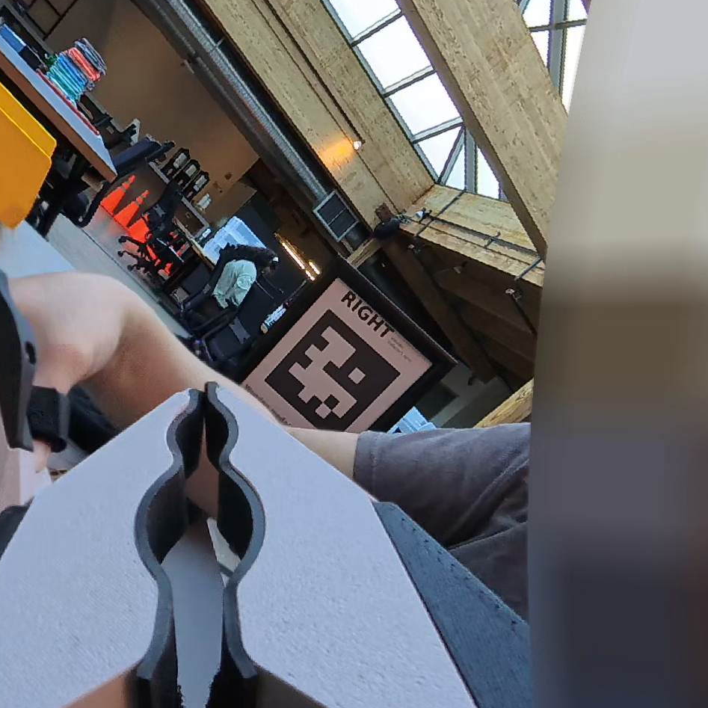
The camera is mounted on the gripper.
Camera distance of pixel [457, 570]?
Maybe 8.6 cm.

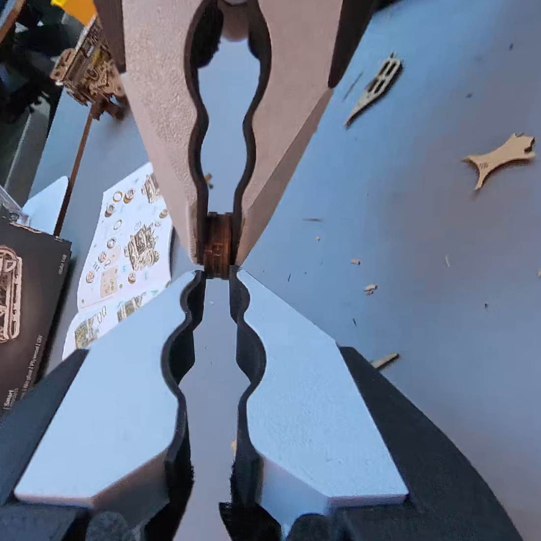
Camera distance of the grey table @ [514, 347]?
Maybe 16.7 cm.

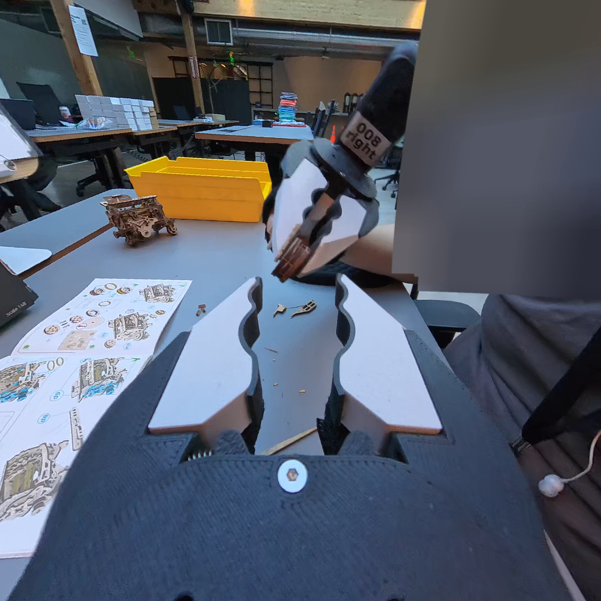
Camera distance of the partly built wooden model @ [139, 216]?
Maybe 46.6 cm.

